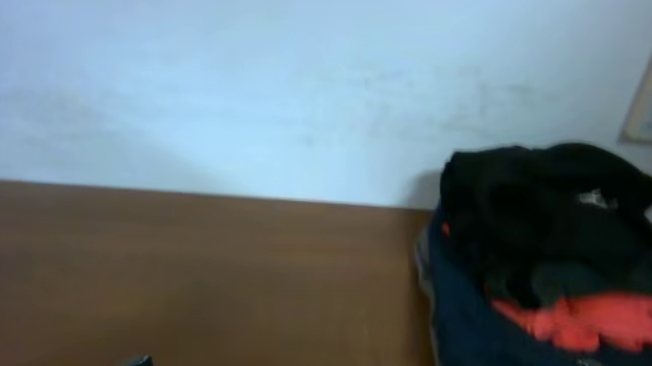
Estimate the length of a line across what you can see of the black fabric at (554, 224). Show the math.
Real size ≈ 17.9 cm
Opposite edges: (450, 230), (647, 219)
Size in the image = √((647 − 450)² + (230 − 219)²) = 197 px
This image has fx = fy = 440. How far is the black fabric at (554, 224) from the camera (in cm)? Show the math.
Distance from the camera = focal length × real size ÷ size in the image = 440 × 17.9 ÷ 197 = 40.0 cm
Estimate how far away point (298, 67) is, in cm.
54.6
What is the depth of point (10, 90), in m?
0.585
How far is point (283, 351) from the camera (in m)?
0.428
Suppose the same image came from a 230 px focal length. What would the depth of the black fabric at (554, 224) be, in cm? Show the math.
Distance from the camera = focal length × real size ÷ size in the image = 230 × 17.9 ÷ 197 = 20.9 cm
